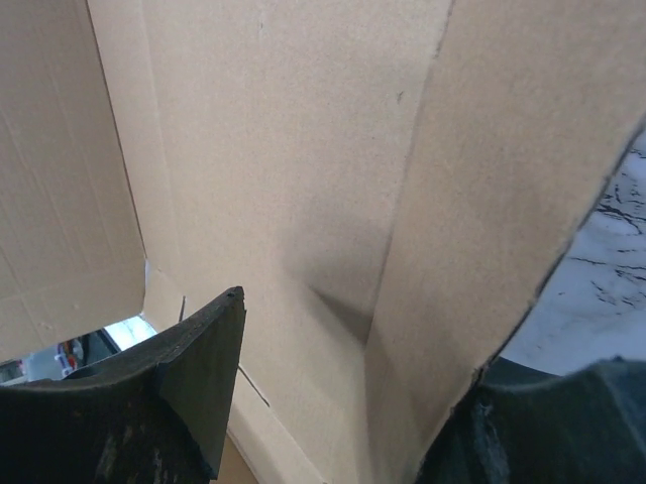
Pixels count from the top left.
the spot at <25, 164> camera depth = 26.9 cm
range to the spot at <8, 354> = 31.9 cm
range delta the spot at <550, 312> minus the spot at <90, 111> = -12.9 cm
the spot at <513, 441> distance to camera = 4.9 cm
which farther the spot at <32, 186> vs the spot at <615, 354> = the spot at <32, 186>
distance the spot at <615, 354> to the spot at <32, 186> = 35.0 cm
